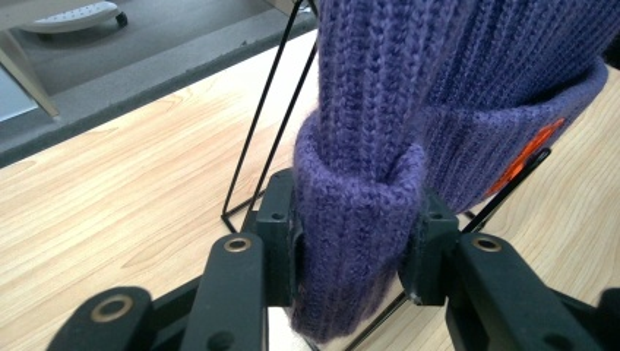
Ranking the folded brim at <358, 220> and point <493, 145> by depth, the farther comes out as point <493, 145>.
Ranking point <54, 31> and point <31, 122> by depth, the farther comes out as point <54, 31>.
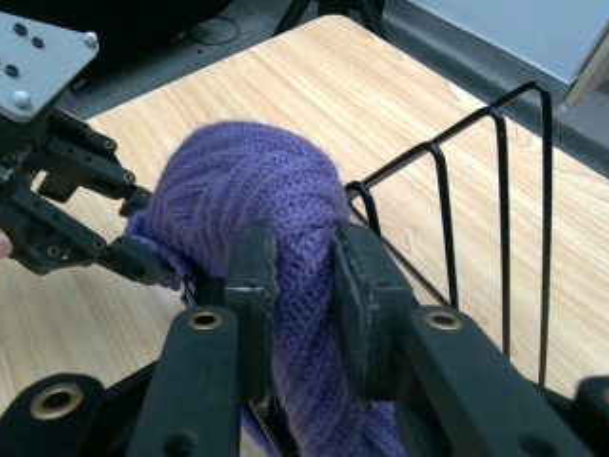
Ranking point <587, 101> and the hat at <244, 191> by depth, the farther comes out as point <587, 101>.
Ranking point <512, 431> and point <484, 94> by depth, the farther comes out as point <484, 94>.
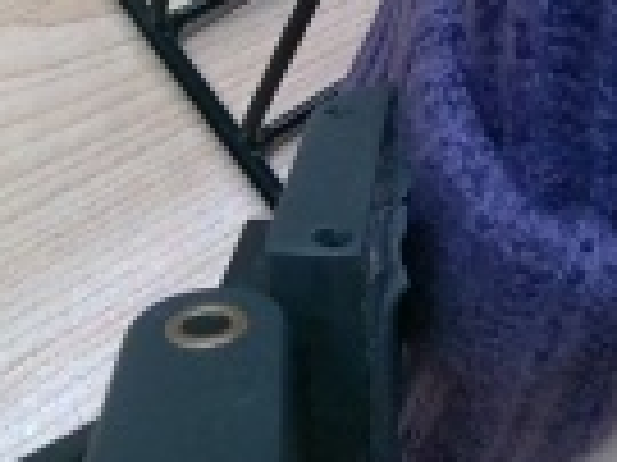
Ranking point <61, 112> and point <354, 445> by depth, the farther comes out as point <61, 112>.
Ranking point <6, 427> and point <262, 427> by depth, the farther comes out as point <6, 427>.
